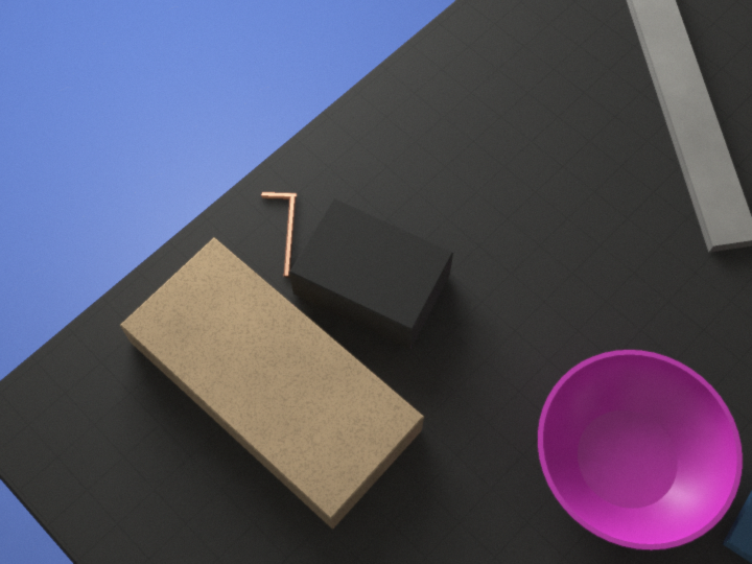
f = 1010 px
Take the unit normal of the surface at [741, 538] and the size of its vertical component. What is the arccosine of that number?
Around 0°.
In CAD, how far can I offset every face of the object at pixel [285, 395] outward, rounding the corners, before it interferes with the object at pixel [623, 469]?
Around 6 cm.
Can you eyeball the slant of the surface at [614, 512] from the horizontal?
Around 38°.
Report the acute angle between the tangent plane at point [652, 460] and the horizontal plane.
Around 0°.
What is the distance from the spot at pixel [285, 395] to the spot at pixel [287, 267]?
Around 10 cm.
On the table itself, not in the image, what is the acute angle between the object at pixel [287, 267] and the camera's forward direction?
Around 2°.
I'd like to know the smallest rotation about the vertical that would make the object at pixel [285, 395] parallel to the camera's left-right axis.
Around 42°.
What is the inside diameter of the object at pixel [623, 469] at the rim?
Around 11 cm.
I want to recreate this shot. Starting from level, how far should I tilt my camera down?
Around 66°.
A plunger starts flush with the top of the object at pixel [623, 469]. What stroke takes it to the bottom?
Around 3 cm.
